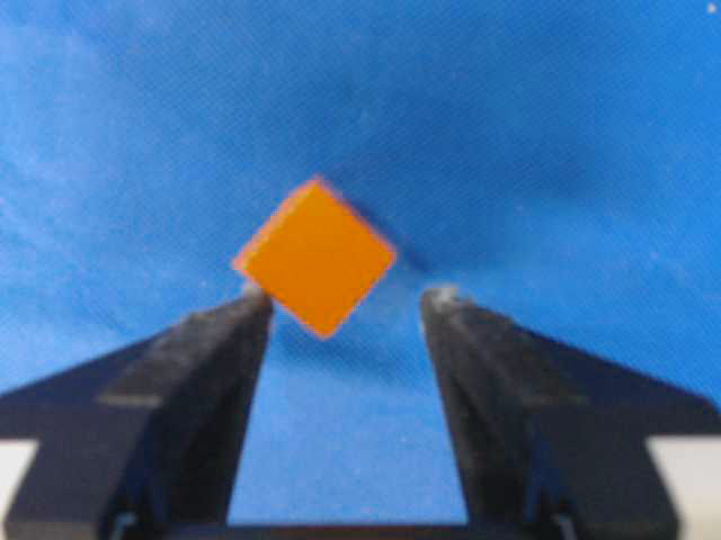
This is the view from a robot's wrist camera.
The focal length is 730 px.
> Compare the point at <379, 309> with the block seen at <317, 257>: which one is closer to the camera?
The block seen at <317, 257>
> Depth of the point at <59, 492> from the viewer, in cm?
7.7 cm
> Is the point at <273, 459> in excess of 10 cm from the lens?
Yes
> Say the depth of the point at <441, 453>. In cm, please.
20.0 cm
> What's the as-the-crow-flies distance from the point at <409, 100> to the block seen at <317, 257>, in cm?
5.1 cm
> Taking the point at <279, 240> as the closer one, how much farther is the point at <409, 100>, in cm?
2.6 cm
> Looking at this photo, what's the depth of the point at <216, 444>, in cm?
12.5 cm
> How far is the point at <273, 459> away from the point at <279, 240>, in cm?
7.0 cm
